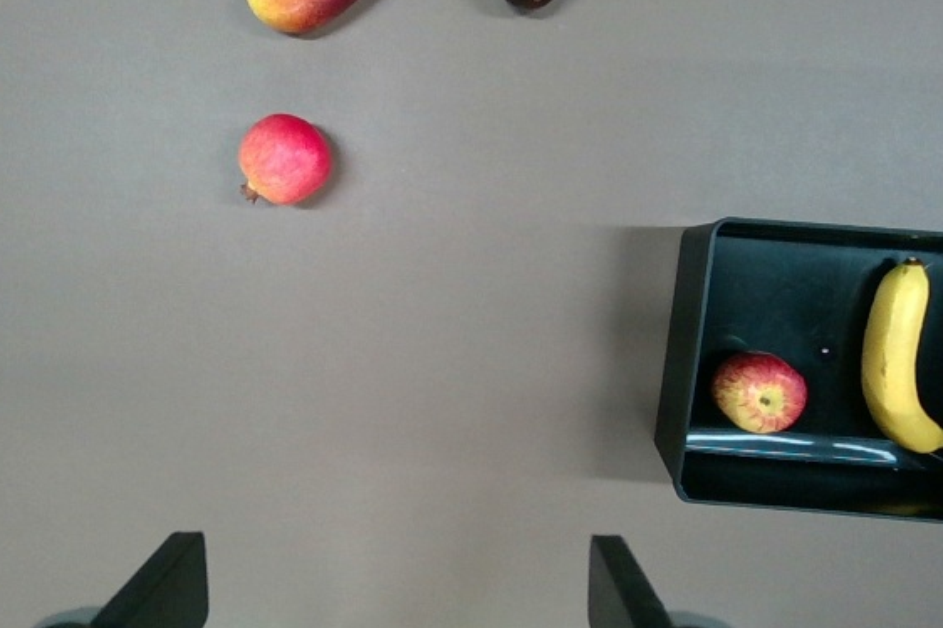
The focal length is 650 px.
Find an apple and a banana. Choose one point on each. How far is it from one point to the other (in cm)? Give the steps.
Apple: at (759, 390), depth ≈ 57.2 cm
Banana: at (896, 314), depth ≈ 58.1 cm
Difference in the image plane ≈ 14.6 cm
Depth difference = 58.1 - 57.2 = 0.9 cm
Total distance = sqrt(difference in the image plane^2 + depth difference^2) = sqrt(14.6^2 + 0.9^2) = 14.6 cm
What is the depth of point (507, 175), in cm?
61.5
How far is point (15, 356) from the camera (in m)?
0.67
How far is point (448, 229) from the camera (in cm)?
62.7
